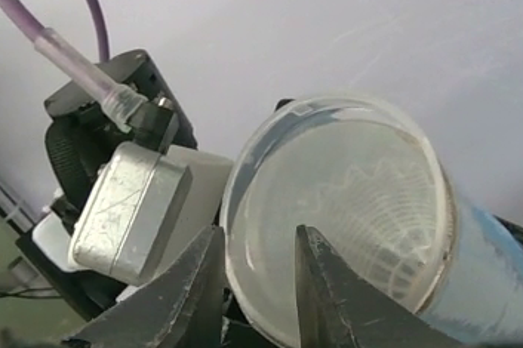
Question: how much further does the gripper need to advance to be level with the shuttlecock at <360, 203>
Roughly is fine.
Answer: 1cm

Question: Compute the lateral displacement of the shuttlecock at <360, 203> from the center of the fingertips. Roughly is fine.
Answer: right 3cm

